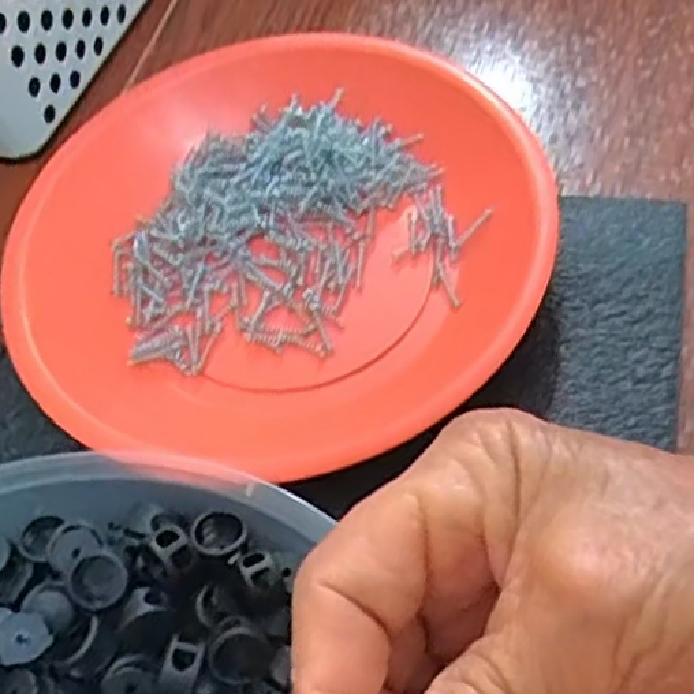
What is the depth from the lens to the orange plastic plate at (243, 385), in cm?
30.3
